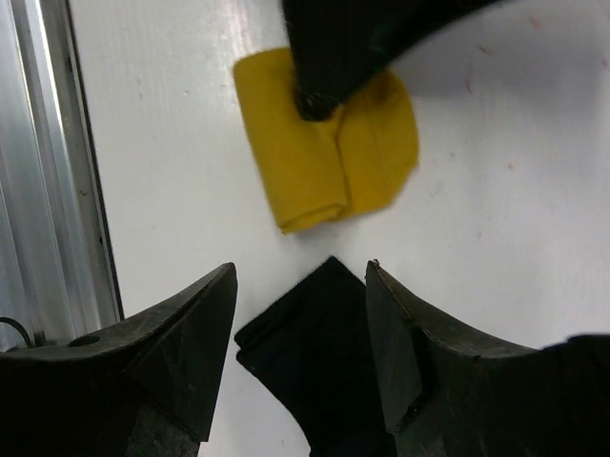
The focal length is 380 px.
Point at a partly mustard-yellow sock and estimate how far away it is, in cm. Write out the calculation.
Position in the image: (341, 167)
Opposite edges: (252, 149), (410, 105)
Span in the image = √((410 − 252)² + (149 − 105)²) = 164 px
Real span ≈ 8.5 cm
Depth = focal length × real span ÷ span in the image = 380 × 8.5 ÷ 164 = 19.7 cm
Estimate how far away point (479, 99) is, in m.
0.20
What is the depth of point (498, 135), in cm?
19.9
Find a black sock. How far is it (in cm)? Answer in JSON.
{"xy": [306, 347], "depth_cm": 21.5}
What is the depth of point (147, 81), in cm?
21.2
